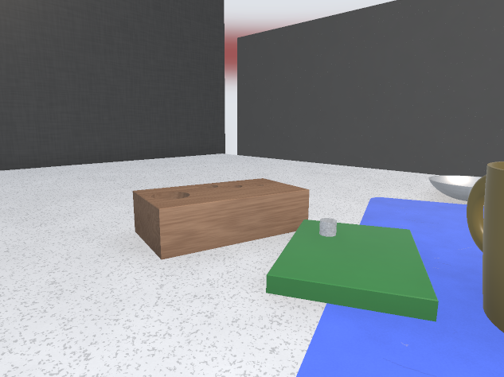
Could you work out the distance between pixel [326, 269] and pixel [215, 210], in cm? Roughly 10.3 cm.
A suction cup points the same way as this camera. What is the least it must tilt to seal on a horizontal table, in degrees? Roughly 79 degrees.
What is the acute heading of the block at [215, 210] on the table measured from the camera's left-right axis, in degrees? Roughly 32 degrees.
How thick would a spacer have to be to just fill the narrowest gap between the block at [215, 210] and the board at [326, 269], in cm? Roughly 0.5 cm.
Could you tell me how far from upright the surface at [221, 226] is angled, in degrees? Roughly 0 degrees.
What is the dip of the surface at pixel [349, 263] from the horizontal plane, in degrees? Roughly 0 degrees.
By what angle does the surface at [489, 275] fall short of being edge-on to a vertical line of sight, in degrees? Roughly 6 degrees.
